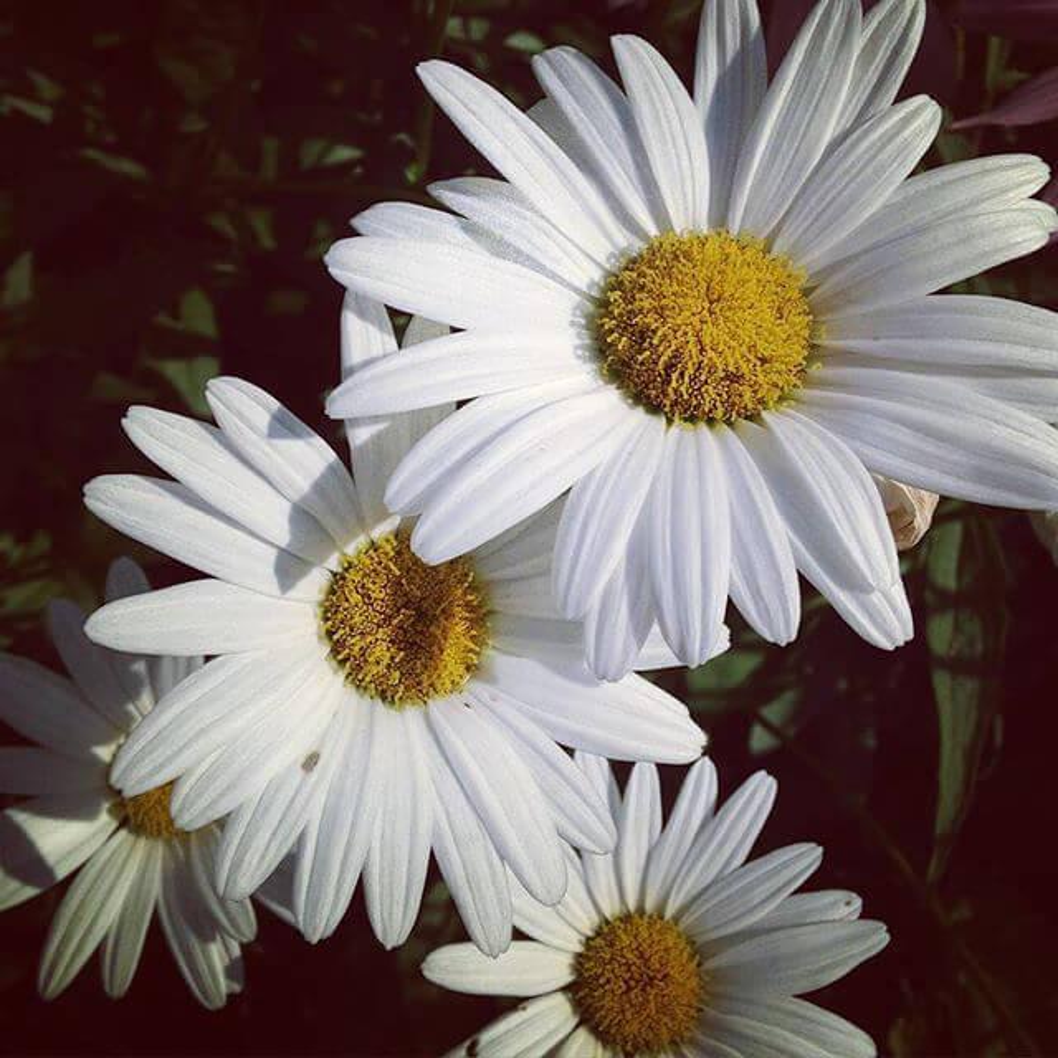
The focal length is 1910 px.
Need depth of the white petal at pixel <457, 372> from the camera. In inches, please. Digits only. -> 7.9
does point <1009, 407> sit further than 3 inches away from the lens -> yes
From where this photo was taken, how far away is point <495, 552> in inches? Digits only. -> 8.9
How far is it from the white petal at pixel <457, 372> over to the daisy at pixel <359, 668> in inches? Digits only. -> 1.7
